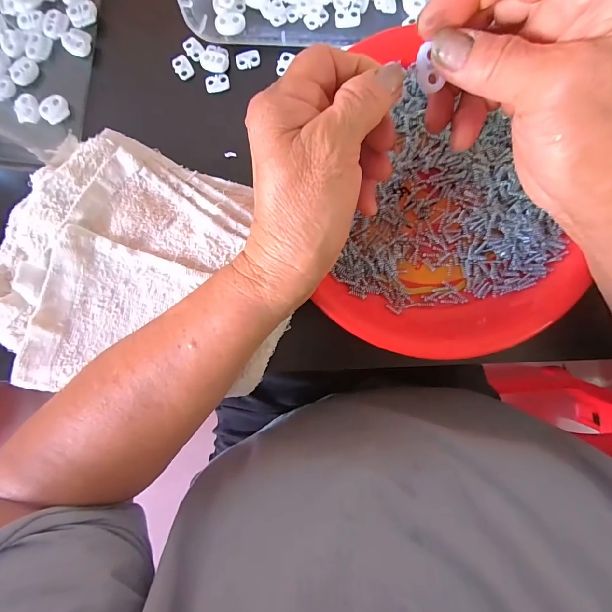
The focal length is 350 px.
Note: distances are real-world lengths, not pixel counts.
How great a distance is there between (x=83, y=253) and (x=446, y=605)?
11.73 inches

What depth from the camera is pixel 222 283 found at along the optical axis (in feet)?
0.608

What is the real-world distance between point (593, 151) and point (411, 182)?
0.412 feet

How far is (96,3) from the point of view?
27.5cm

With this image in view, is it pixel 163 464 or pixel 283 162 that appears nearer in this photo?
pixel 283 162

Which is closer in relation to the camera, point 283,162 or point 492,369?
point 283,162

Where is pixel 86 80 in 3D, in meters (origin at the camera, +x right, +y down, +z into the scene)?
(-0.175, -0.179, 0.275)

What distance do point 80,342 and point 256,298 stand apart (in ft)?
0.513

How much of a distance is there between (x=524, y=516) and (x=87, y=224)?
330mm

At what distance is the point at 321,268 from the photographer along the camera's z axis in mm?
177

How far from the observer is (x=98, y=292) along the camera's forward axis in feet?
0.818

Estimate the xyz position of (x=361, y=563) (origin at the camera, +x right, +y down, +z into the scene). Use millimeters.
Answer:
(28, 128, 172)

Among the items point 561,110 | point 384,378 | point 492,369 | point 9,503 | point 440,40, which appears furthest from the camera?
point 492,369

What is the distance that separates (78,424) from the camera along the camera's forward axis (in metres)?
0.194

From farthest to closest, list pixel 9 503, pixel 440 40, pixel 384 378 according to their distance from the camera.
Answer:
pixel 384 378
pixel 9 503
pixel 440 40

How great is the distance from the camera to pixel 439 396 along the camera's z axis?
31.5 cm

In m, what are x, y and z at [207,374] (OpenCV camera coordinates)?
(-0.056, 0.039, 0.195)

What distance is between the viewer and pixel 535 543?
168 millimetres

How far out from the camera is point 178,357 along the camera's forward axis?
7.47 inches

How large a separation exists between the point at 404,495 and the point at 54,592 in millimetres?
179

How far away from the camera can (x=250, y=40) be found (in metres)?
0.268

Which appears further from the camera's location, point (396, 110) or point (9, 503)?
point (396, 110)
